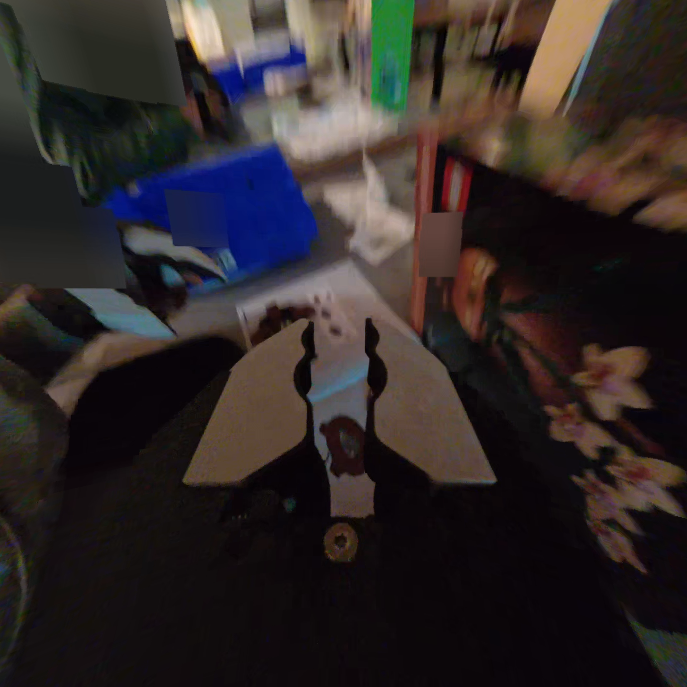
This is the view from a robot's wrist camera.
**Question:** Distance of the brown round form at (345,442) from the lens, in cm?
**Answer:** About 25.9 centimetres.

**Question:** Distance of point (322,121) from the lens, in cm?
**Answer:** About 69.1 centimetres.

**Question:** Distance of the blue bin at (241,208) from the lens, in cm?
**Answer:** About 36.4 centimetres.

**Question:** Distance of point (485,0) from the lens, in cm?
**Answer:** About 160.3 centimetres.

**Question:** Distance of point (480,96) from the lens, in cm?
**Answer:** About 264.1 centimetres.

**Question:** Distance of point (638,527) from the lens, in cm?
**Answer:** About 13.9 centimetres.

